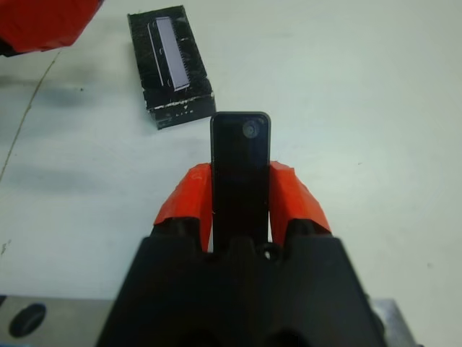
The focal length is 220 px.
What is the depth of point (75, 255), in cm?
15.5
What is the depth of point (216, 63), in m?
0.211
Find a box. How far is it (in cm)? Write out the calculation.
Position in the image: (177, 88)
Edges: (139, 72), (201, 58)
Size in pixels = sqrt((201 - 139)^2 + (72 - 58)^2) = 64 px
Real size: about 5.1 cm
Distance = focal length * real size / size in pixels = 220 * 5.1 / 64 = 17.5 cm
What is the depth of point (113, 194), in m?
0.169
